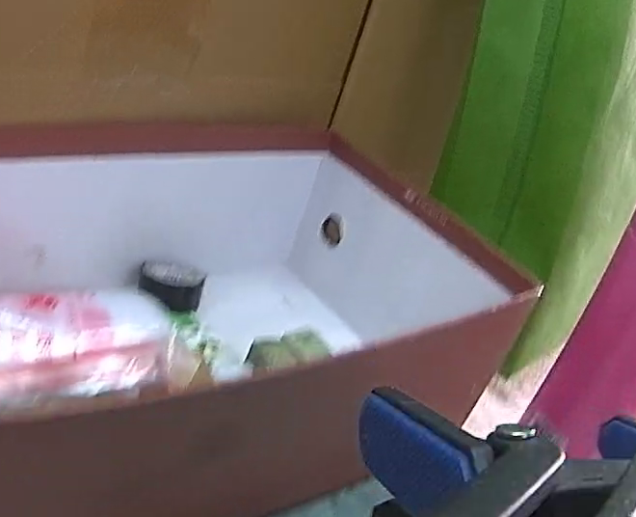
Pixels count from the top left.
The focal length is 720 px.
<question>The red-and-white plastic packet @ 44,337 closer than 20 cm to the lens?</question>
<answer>No</answer>
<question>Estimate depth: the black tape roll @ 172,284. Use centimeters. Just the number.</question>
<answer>39.9</answer>
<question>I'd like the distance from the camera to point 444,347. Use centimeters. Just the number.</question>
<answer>30.8</answer>
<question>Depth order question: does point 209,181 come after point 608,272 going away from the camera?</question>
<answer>Yes</answer>
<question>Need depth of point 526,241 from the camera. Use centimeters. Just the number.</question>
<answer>44.6</answer>
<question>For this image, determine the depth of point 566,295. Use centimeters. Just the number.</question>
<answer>45.0</answer>
